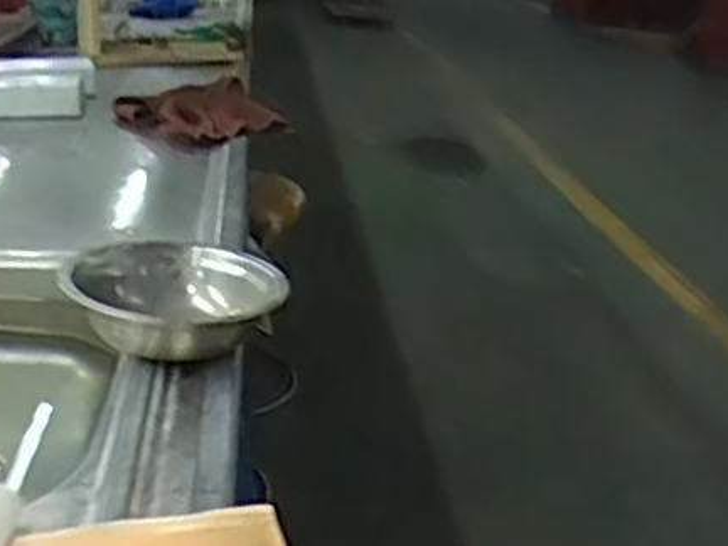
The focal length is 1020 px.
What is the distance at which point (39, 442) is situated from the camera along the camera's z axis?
854mm

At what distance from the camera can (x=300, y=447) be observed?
1.941 metres

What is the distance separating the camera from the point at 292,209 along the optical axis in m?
2.232

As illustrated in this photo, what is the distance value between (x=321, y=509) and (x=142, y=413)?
1.352 metres

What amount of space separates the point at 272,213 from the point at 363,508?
0.637 meters

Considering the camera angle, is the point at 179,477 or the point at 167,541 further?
the point at 179,477

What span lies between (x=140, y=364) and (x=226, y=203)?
46.4 centimetres

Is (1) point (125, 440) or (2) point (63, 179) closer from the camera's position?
(1) point (125, 440)

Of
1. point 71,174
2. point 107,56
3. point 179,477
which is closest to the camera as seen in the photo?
point 179,477

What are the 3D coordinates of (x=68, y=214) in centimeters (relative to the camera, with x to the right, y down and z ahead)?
(-48.3, -9.5, 165.5)

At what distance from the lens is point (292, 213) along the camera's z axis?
2.238 metres

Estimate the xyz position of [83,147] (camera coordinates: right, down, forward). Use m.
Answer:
(-0.441, -0.197, 1.592)

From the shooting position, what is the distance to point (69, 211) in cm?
164.8

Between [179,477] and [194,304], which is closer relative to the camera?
[179,477]

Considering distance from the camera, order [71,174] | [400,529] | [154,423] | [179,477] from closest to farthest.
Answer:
[179,477]
[154,423]
[71,174]
[400,529]

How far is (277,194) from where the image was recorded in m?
2.217

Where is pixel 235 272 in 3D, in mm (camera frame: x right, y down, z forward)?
(-103, -1, 813)

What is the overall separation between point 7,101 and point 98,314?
0.980m

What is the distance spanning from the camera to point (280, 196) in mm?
2219

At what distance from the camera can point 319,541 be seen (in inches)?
77.58

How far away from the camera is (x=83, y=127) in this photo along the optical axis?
1.577m

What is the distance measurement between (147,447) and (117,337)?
12.2cm

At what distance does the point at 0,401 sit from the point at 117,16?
1.850 meters
